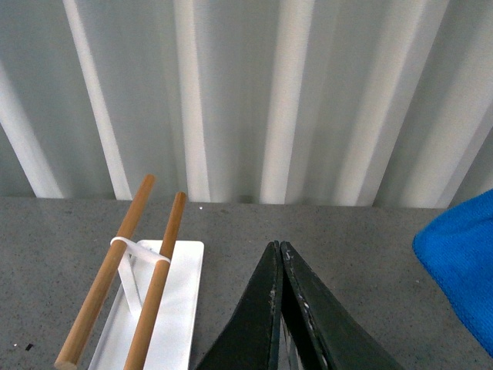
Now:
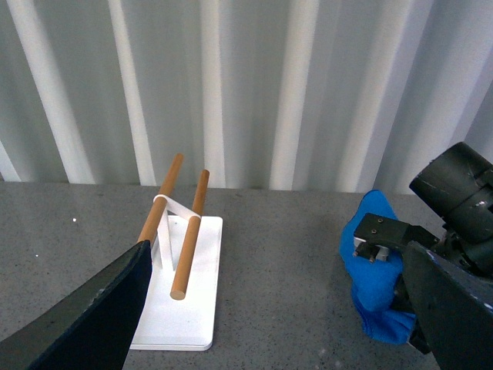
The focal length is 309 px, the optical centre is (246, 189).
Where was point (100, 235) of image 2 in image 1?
[62, 266]
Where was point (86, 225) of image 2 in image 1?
[48, 252]
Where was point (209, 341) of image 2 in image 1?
out of view
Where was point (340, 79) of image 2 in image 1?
[340, 80]
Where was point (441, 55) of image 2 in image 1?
[459, 53]
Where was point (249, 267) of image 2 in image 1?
[232, 306]
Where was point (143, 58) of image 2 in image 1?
[107, 58]
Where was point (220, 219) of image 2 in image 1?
[201, 244]
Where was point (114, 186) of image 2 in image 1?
[85, 202]
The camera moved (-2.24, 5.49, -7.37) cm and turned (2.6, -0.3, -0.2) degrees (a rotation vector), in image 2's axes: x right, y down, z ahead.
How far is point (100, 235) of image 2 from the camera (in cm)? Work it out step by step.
Match in image 1: (62, 266)
Lens distortion: small
Without the rotation = (62, 266) rotated by (-2.6, 0.3, 0.2) degrees = (62, 280)
Parallax in y = 280 − 235 = 45 px
Pixels from centre = 280 − 189 = 91 px
Depth = (focal length × move down − pixels from centre × move ahead) / parallax = (309 × 5.49 − 91 × (-7.37)) / 45 = (1696.41 − (-670.67)) / 45 = 2367.08 / 45 = 52.6 cm
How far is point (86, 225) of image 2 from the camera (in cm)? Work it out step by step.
Match in image 1: (48, 252)
Lens distortion: small
Without the rotation = (48, 252) rotated by (-2.6, 0.3, 0.2) degrees = (48, 266)
Parallax in y = 266 − 225 = 41 px
Pixels from centre = 266 − 189 = 77 px
Depth = (focal length × move down − pixels from centre × move ahead) / parallax = (309 × 5.49 − 77 × (-7.37)) / 41 = (1696.41 − (-567.49)) / 41 = 2263.9 / 41 = 55.2 cm
